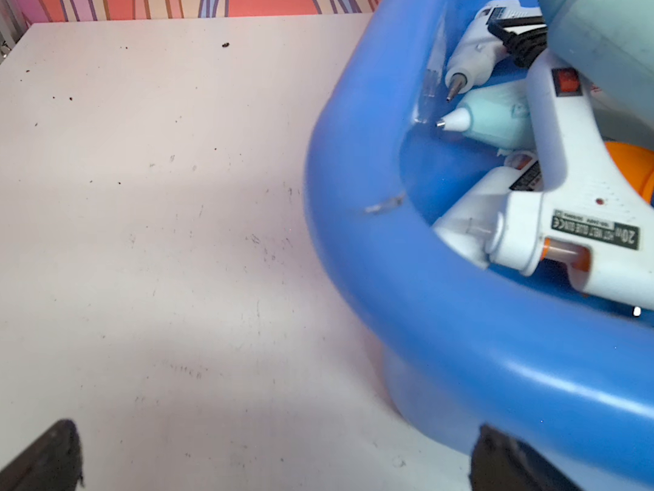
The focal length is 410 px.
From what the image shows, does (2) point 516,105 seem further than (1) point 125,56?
No

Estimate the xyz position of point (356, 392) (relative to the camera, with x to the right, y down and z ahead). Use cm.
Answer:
(1.1, 5.7, 17.9)

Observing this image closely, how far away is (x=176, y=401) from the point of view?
17.0 centimetres

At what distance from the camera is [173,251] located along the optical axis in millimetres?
211

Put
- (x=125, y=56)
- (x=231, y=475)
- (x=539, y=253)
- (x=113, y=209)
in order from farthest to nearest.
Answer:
(x=125, y=56) → (x=113, y=209) → (x=539, y=253) → (x=231, y=475)

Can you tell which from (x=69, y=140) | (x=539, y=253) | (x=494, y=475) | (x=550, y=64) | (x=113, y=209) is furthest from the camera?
(x=69, y=140)

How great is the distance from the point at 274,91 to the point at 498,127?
0.155m

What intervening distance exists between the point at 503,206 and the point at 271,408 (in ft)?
0.419

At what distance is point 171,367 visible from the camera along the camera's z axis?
0.177 m

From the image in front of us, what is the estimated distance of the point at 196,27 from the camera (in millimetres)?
347

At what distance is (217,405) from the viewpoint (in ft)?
0.560

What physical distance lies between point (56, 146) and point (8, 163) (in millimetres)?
31

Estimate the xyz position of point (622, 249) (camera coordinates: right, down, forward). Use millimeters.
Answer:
(111, 0, 172)

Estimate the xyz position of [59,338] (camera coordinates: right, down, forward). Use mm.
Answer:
(-126, 41, 180)

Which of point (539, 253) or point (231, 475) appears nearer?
point (231, 475)

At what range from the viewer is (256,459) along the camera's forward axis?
16.1cm

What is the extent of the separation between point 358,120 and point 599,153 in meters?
0.150

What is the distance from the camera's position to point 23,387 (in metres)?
0.166

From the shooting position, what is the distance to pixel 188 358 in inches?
7.09

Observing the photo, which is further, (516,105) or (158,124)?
(158,124)

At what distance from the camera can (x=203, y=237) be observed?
21.7 cm

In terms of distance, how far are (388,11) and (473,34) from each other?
230 mm

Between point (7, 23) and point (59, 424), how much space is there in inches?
17.20
